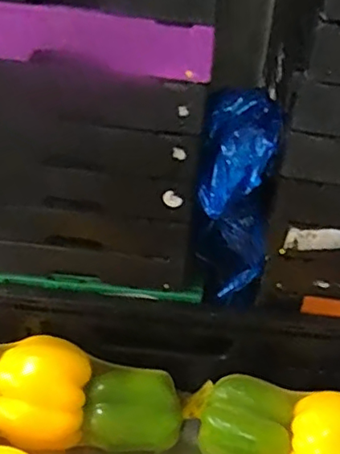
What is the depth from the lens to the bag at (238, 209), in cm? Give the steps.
Opposite edges: (247, 89), (219, 305)
Actual size across the view ≈ 19.1 cm
Size in the image = √((247 − 219)² + (305 − 89)²) = 218 px
Focal length ≈ 570 px
Depth = focal length × actual size ÷ size in the image = 570 × 19.1 ÷ 218 = 49.9 cm
